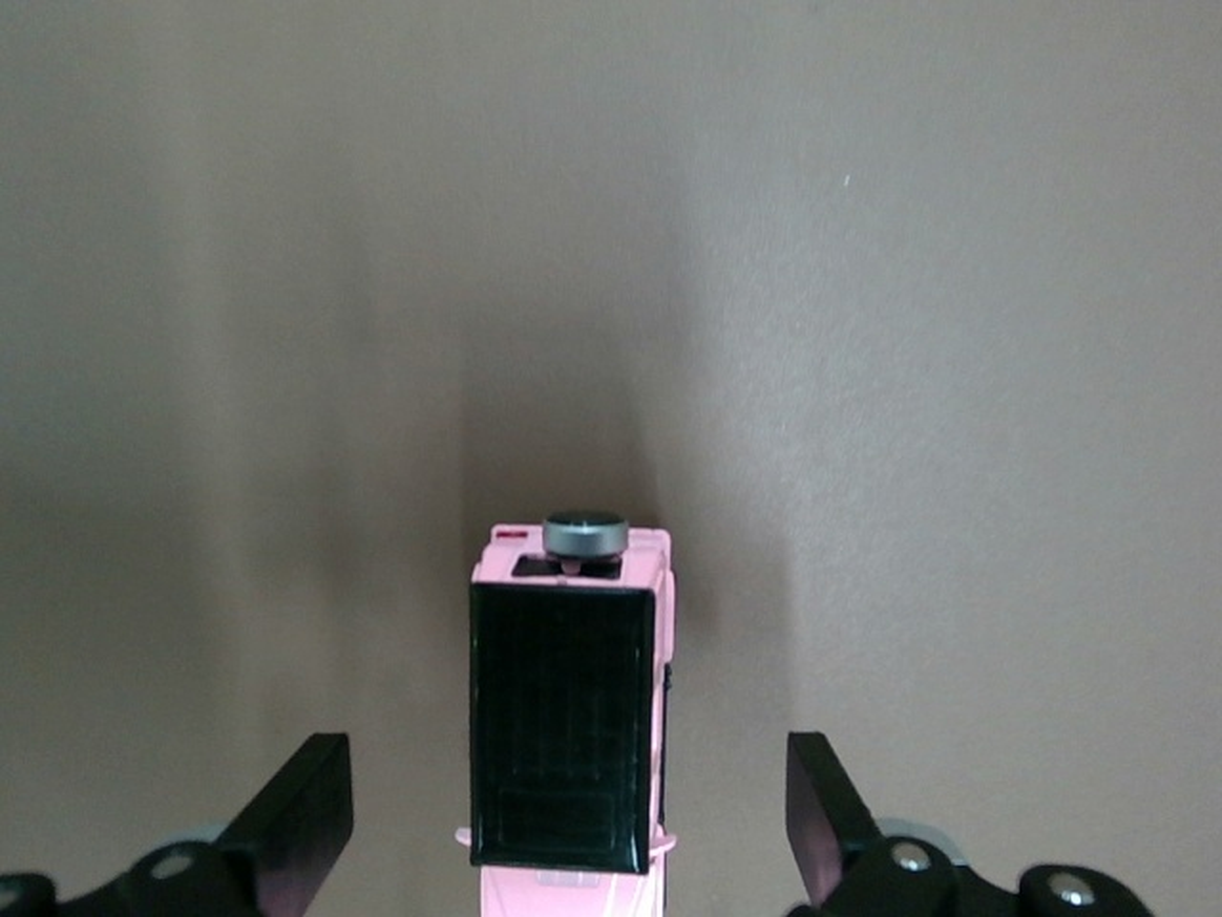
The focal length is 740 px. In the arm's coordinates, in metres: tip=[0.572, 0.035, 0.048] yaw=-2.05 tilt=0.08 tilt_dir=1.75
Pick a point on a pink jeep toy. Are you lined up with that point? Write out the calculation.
Pink jeep toy: pixel (571, 707)
Going straight down, the gripper lands at: (572, 737)
Gap right in the picture ≈ 0.001 m
Gap up in the picture ≈ 0.007 m
Picture right, in the arm's axes = (cos(yaw), sin(yaw)) = (cos(-2.05), sin(-2.05)) = (-0.461, -0.887)
Picture up, in the arm's axes = (-sin(yaw), cos(yaw)) = (0.887, -0.461)
Move = gap right × picture right + gap up × picture up = 0.001 × (-0.461, -0.887) + 0.007 × (0.887, -0.461) = (0.006, -0.004) m
New position = tip + move = (0.572, 0.035) + (0.006, -0.004) = (0.578, 0.031) m
Distance to move = √(0.006² + (-0.004)²) = 0.007 m
Lined up (within 0.02 m)? 0.007 < 0.02, so yes
